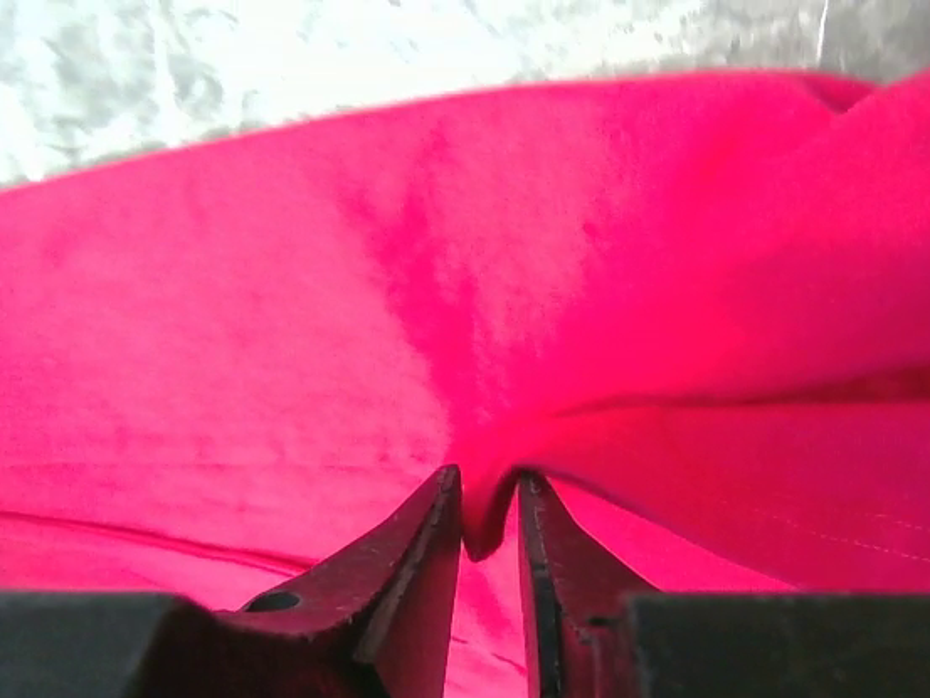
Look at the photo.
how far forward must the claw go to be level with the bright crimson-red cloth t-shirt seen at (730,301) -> About 2.7 cm
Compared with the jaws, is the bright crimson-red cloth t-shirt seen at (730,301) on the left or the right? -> Right
